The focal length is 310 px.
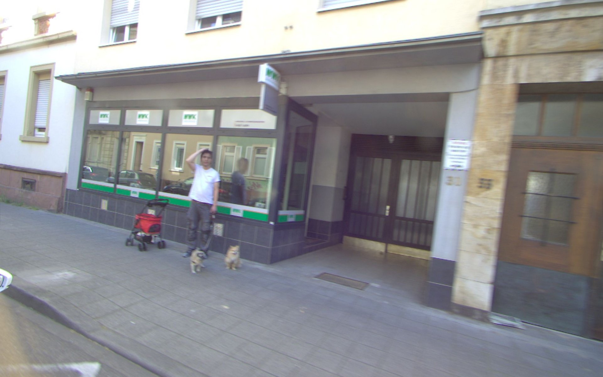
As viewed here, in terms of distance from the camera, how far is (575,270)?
384 centimetres

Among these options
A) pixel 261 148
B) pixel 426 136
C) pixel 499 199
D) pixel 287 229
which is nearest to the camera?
pixel 499 199

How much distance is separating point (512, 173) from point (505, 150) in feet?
1.54

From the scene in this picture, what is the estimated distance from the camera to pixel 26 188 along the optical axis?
903 cm

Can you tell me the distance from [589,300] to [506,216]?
126cm

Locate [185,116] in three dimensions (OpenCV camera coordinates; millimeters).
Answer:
(-2382, -1584, 6299)

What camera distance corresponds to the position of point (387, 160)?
26.8 ft

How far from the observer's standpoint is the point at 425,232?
7.75m

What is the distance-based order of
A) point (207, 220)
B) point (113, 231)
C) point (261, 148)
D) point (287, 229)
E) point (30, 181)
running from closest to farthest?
point (207, 220), point (287, 229), point (113, 231), point (30, 181), point (261, 148)

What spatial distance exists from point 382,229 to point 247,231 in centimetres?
407

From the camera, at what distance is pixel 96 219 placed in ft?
24.7

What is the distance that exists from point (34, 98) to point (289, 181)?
8326 mm

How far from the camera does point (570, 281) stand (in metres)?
3.85

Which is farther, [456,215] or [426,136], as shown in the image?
[426,136]

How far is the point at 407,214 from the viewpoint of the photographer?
26.2 ft

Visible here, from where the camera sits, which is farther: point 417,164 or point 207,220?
point 417,164

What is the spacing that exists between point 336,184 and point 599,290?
5.14 metres

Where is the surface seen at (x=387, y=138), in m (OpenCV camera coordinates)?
(2.23, -1.47, 8.12)

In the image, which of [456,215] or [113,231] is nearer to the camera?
[456,215]

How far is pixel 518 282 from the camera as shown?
4063 millimetres

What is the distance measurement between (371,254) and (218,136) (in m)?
4.61

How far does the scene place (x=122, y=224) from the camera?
23.5ft

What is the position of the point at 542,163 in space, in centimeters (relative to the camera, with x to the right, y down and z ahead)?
(310, -41, 401)
